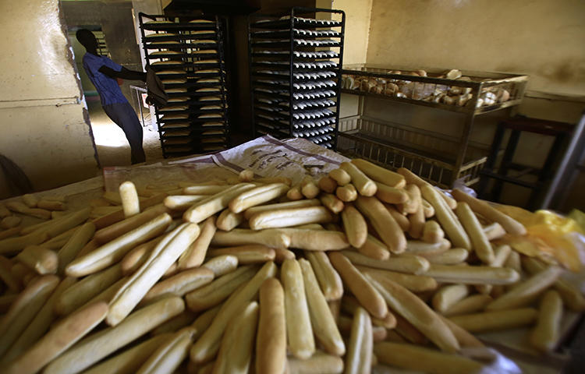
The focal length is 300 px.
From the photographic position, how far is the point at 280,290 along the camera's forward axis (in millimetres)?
776

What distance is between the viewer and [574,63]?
2.86 m

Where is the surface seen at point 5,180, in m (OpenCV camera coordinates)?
(-2.66, -0.06, 2.76)

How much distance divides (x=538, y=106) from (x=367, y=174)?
3.12 meters

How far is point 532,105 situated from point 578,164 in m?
1.88

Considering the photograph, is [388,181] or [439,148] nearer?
[388,181]

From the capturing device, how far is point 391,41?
167 inches

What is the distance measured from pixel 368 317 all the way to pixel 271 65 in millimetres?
3369

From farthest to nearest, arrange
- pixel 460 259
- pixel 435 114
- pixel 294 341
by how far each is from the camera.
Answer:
pixel 435 114
pixel 460 259
pixel 294 341

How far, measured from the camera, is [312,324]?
0.73m

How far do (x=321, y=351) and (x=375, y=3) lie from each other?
4.88 m

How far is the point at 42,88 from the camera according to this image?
2.73 m

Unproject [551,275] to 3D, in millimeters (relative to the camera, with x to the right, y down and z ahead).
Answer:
(740, 254, 850)

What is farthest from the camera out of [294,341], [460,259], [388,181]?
[388,181]

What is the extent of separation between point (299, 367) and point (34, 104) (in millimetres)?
3372

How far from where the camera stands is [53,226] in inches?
51.6

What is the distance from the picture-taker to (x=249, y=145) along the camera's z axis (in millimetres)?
2789

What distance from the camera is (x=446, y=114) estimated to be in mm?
3803

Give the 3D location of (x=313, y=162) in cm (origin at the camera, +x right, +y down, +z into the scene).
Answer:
(17, -20, 243)

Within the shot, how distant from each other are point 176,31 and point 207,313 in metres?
3.87

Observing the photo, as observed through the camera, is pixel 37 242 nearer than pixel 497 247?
No

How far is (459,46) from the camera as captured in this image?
3611mm

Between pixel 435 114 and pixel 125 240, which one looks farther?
pixel 435 114
